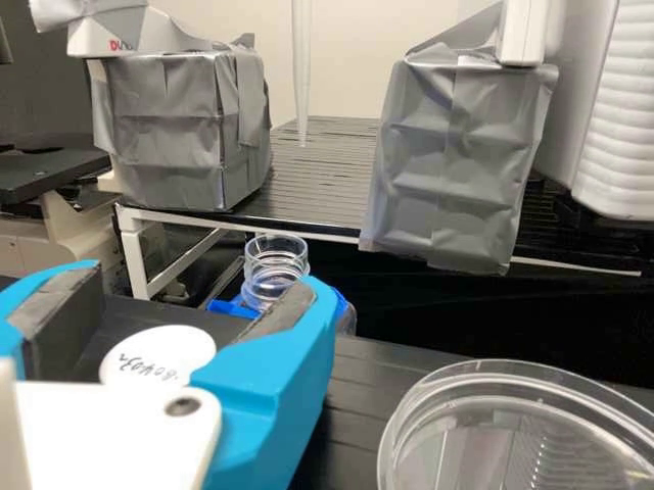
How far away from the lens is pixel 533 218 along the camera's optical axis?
34.7cm

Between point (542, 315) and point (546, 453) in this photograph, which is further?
point (542, 315)

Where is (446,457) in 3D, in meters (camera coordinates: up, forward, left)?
(-0.072, 0.154, -0.041)

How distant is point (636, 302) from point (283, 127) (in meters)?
0.522

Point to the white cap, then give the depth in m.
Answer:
[153, 359], 0.150 m

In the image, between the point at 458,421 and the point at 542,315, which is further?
the point at 542,315

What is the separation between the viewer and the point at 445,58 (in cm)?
24.4

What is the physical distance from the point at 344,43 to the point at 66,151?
20.44 inches

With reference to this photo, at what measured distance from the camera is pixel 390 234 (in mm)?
289

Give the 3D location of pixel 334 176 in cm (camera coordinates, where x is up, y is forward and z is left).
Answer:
(7.1, 45.2, -0.8)

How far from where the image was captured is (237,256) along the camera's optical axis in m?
0.602

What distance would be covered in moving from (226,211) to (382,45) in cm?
54.5

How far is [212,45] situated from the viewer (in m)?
0.343

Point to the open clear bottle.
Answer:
[276,268]

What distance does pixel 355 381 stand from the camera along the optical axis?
0.587 ft

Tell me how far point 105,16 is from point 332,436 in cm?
30.1

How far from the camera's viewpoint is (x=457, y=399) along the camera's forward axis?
0.539ft

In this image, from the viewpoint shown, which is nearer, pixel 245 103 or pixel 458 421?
pixel 458 421

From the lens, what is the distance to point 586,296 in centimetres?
49.9
